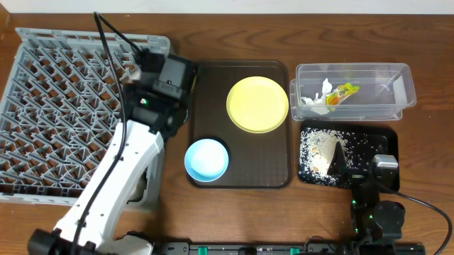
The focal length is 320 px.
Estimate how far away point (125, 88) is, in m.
0.603
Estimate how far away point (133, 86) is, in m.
0.611
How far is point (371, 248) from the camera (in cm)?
64.3
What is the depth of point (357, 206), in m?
0.677
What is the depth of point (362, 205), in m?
0.672
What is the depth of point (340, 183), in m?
0.704
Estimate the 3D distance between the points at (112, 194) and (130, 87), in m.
0.250
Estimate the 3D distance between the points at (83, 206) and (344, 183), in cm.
53.1
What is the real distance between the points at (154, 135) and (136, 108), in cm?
5.2
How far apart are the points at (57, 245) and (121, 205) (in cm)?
9.8
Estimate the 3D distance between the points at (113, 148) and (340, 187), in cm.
51.5
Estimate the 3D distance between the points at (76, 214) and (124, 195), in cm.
6.3
